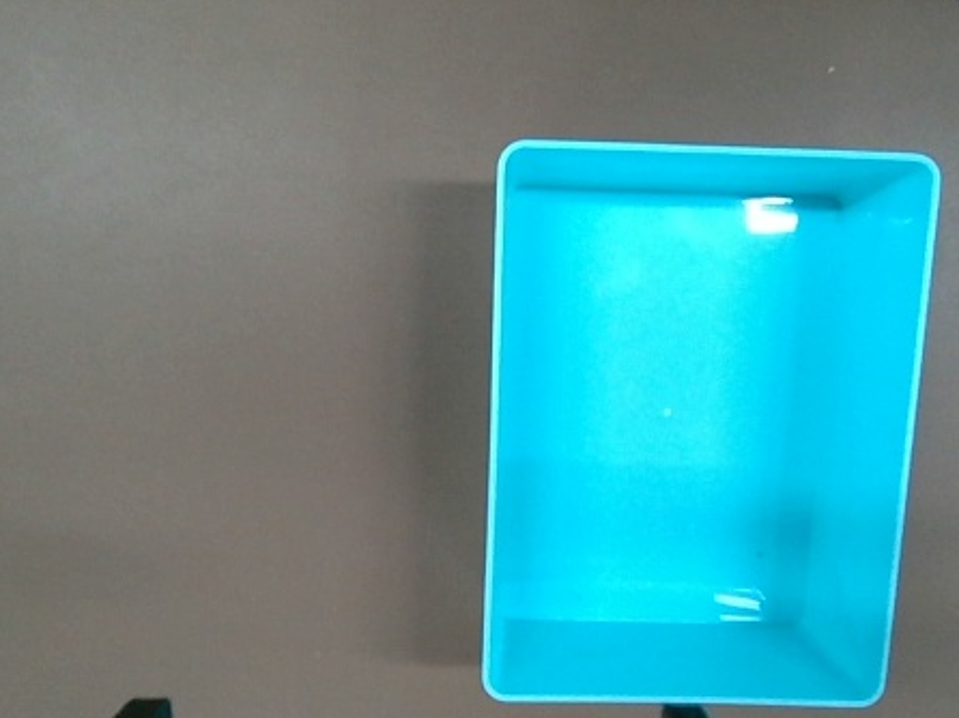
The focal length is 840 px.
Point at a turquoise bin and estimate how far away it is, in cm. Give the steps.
Position in the image: (712, 308)
Endpoints: (494, 419), (913, 432)
Size in the image = sqrt((913 - 494)**2 + (432 - 419)**2) = 419 px
Physical size ~ 25.0 cm
Distance = focal length * physical size / size in the image = 840 * 25.0 / 419 = 50.1 cm
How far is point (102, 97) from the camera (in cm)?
51.8
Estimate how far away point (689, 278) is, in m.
0.540
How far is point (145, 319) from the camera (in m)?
0.542
